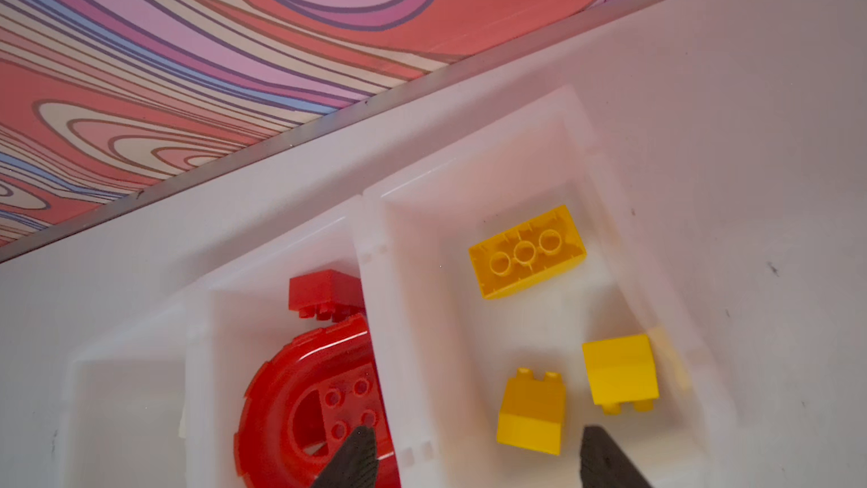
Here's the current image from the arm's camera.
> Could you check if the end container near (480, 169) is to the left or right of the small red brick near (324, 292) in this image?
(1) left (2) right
2
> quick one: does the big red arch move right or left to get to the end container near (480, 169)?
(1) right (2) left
1
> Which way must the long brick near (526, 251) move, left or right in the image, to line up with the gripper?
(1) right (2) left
2
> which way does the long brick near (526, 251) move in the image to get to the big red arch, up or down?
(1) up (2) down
2
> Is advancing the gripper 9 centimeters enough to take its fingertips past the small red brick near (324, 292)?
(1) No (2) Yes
1
